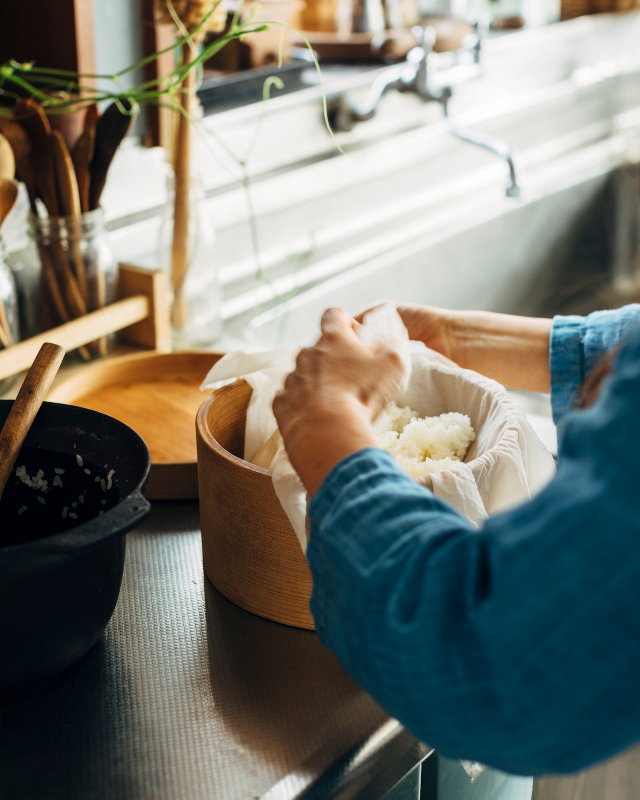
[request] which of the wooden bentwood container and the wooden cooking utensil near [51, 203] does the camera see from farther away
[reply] From the camera's viewpoint, the farther of the wooden bentwood container and the wooden cooking utensil near [51, 203] is the wooden cooking utensil.
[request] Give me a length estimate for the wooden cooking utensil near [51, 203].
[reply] The estimate for the length of the wooden cooking utensil near [51, 203] is 9.7 in.
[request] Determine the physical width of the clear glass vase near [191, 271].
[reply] Measured across, the clear glass vase near [191, 271] comes to 2.3 in.
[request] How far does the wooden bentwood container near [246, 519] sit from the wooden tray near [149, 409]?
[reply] The wooden tray near [149, 409] and the wooden bentwood container near [246, 519] sit about 11.0 in from each other.
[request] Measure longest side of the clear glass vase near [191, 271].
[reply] The true length of the clear glass vase near [191, 271], not its pixel size, is 7.2 in.
